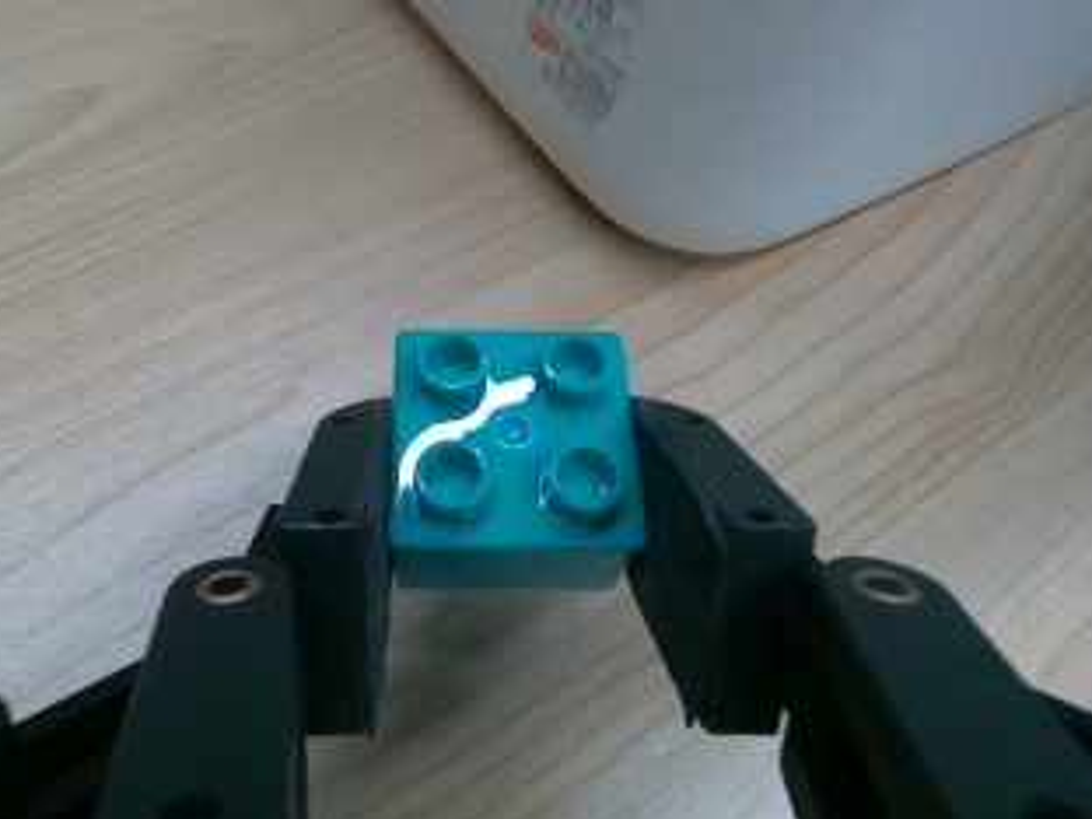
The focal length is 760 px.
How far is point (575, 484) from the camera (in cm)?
9.4
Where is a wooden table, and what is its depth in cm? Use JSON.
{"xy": [12, 264], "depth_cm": 15.0}
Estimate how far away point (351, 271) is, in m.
0.158
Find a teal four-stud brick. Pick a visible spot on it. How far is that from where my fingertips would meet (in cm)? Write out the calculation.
Where the fingertips would meet: pixel (499, 471), depth ≈ 11.4 cm
Teal four-stud brick: pixel (516, 460), depth ≈ 9.6 cm
Forward = object depth - fingertip depth = 9.6 - 11.4 = -1.8 cm
Right of the fingertips ≈ 0.1 cm
Down from the fingertips ≈ -0.3 cm
Distance = √(forward² + right² + down²) = √((-1.8)² + 0.1² + (-0.3)²) = 1.8 cm
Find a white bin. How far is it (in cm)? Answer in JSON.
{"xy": [782, 106], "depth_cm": 12.2}
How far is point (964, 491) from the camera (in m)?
0.148
